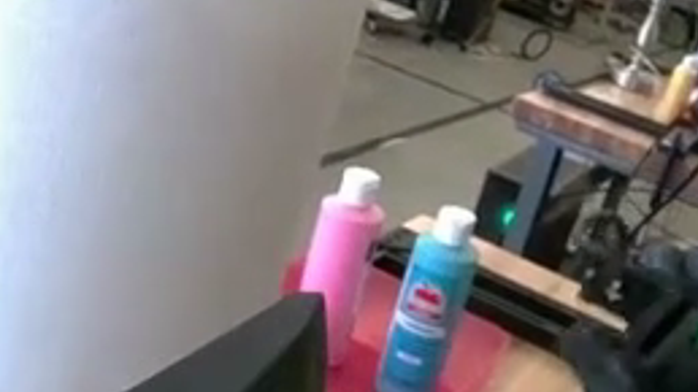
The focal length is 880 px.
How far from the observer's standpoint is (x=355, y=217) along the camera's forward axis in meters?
0.675

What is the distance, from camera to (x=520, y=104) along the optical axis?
78.97 inches

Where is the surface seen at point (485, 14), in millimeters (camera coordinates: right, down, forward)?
(897, -1176, 5634)

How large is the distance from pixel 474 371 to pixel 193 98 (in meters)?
0.491

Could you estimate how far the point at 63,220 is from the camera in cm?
31.3

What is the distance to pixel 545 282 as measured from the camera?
97.1 cm

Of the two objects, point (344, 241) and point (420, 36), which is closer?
point (344, 241)

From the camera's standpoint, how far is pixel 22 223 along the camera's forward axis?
12.39 inches

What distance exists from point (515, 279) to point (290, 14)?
2.294ft

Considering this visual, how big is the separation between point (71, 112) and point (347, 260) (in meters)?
0.404

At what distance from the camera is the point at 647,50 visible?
2.418 meters

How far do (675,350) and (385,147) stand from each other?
3562 millimetres

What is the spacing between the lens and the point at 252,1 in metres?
0.296

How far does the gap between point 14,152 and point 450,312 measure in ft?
1.357

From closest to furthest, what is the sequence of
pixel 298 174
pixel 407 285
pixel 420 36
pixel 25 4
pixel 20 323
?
pixel 25 4, pixel 20 323, pixel 298 174, pixel 407 285, pixel 420 36

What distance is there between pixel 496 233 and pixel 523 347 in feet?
5.122

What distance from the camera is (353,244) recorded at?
0.682 metres

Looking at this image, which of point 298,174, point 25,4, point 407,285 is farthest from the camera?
point 407,285

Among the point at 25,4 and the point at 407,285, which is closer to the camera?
the point at 25,4

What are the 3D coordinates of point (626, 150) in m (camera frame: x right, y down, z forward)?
(0.609, -0.101, 1.865)

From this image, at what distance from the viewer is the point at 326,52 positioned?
332 millimetres

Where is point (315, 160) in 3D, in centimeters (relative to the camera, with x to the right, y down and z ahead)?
(-1.3, -1.4, 36.4)

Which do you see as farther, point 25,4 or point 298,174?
point 298,174
